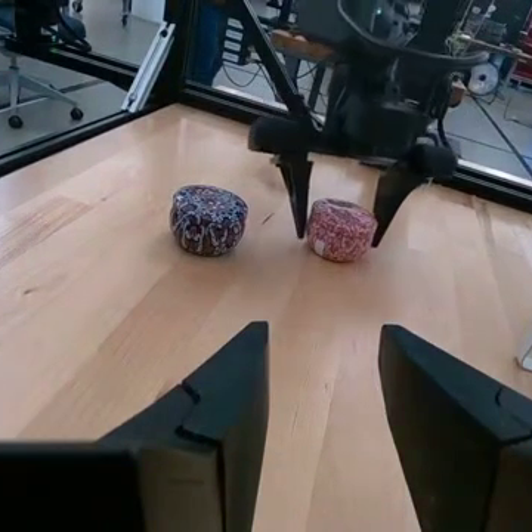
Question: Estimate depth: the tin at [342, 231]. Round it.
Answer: It's about 42 cm away.

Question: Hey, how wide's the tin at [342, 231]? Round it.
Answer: Just about 6 cm.

